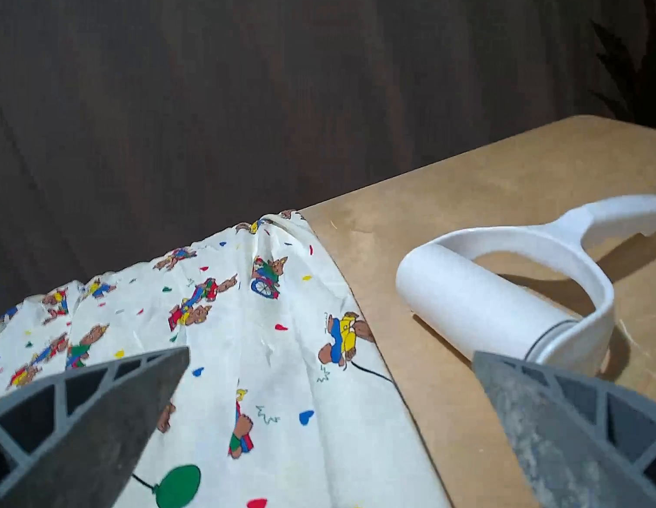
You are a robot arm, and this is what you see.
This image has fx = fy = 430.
### In terms of distance to the camera, which is greater: the surface at (71, 345) or the white lint roller at pixel (473, 297)?
The surface at (71, 345)

### In terms of distance to the camera, which is greater: the surface at (238, 124) or the surface at (276, 491)?
The surface at (238, 124)

### In terms of distance to the camera, which is greater: the surface at (482, 454) or the surface at (497, 117)?
The surface at (497, 117)

### In terms of distance to the camera, which is greater: the surface at (241, 63) or the surface at (515, 361)?
The surface at (241, 63)

